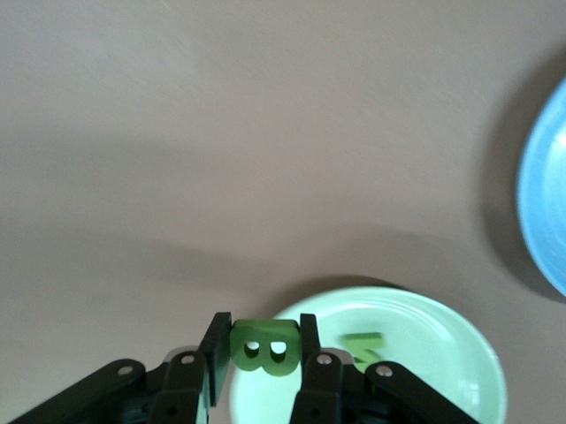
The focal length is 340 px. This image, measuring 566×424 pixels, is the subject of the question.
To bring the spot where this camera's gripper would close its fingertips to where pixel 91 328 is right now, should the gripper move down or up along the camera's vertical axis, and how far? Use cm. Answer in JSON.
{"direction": "down", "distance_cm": 3.1}

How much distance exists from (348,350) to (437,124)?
0.177 m

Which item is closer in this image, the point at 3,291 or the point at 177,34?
the point at 177,34

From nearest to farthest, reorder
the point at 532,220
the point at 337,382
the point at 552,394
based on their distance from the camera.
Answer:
the point at 337,382, the point at 532,220, the point at 552,394

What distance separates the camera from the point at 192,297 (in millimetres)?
271

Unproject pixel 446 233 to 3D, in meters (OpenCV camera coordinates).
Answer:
(0.117, 0.013, 0.249)

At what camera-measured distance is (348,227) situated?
9.89 inches

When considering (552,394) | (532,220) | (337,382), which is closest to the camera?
(337,382)

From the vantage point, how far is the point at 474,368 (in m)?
0.254

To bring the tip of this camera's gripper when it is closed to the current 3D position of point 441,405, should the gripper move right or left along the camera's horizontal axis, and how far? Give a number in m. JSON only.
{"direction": "right", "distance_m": 0.053}

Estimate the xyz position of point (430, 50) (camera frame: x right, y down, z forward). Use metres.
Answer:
(0.094, -0.108, 0.222)

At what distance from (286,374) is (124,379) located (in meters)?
0.072

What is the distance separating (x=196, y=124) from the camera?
0.240m

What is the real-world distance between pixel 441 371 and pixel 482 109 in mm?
197

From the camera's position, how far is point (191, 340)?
0.917 ft

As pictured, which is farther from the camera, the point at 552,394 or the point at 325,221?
the point at 552,394

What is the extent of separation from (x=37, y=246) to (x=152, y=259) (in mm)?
93

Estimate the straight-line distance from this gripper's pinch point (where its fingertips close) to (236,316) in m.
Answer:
0.113

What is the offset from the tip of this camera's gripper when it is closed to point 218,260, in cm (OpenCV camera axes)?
(-4.1, -2.8, 9.8)

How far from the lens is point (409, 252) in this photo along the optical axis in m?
0.253

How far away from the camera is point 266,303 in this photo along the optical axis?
0.881ft

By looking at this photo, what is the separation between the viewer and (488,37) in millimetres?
219

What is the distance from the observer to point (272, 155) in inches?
9.54

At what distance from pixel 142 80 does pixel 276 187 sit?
0.118 m

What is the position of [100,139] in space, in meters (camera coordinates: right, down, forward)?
(-0.134, -0.055, 0.246)

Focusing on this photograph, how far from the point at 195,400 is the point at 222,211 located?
0.571ft

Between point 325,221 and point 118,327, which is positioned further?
point 118,327
